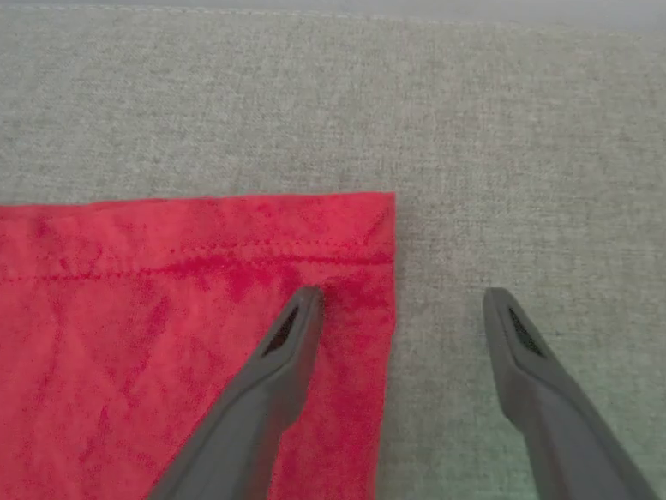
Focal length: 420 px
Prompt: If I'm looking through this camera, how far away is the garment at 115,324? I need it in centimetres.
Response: 12.0 cm

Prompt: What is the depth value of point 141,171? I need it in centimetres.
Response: 14.5 cm

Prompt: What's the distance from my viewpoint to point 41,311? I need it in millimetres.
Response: 125 mm

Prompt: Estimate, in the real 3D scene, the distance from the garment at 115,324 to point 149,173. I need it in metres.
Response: 0.050 m

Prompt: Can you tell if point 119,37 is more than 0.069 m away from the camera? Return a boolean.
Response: True

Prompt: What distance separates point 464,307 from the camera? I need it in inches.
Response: 4.5 in

